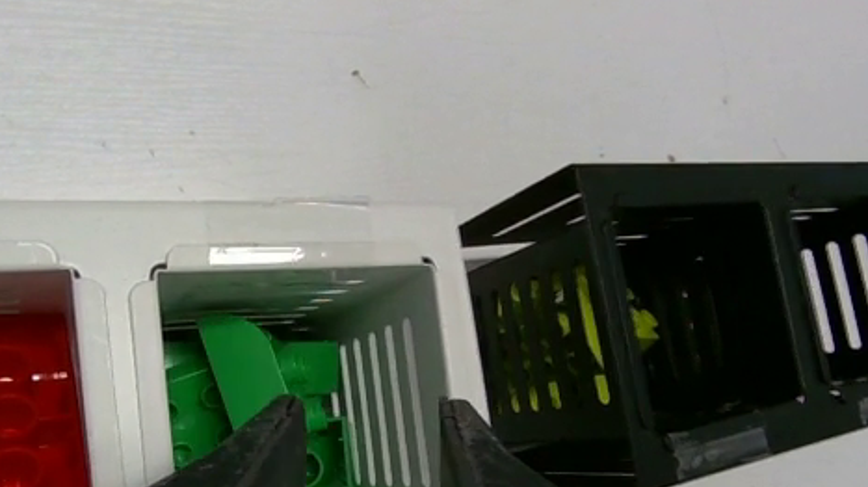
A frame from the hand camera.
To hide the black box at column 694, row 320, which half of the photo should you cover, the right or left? right
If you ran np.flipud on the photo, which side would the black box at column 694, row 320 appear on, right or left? right
